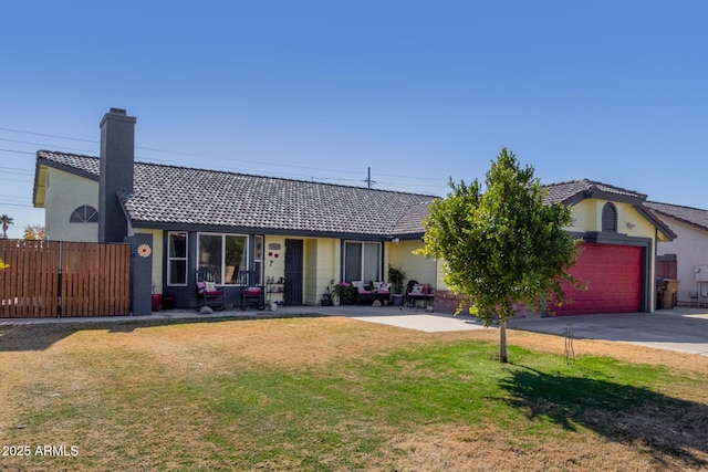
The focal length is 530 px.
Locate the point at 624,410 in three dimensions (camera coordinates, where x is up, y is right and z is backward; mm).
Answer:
(-1934, 2993, -5852)

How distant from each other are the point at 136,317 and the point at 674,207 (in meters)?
27.8

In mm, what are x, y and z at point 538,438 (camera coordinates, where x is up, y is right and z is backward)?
(-1910, 1737, -4988)

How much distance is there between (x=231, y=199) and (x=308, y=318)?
641 centimetres

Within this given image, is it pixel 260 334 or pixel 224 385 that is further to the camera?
pixel 260 334

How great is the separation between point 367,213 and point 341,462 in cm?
1723

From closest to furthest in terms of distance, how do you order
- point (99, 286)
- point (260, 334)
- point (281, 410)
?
point (281, 410)
point (260, 334)
point (99, 286)

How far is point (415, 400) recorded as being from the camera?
6094 mm

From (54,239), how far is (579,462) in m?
20.0

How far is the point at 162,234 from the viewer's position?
16219 mm

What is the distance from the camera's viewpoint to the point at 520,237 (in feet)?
25.2

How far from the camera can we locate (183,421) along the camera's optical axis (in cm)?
516

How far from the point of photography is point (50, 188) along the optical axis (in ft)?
65.0

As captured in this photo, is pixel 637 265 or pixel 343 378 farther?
pixel 637 265

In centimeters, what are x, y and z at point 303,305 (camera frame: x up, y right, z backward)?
(-245, -177, -1862)

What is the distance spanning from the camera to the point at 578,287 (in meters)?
8.13

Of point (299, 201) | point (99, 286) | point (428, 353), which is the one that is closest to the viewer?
point (428, 353)

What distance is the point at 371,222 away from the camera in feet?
66.8

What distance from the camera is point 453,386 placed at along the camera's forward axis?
22.3 feet

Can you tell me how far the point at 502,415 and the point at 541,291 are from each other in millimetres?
2624

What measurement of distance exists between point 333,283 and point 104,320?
785 centimetres

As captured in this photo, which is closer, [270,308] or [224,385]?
[224,385]

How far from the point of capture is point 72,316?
13664mm
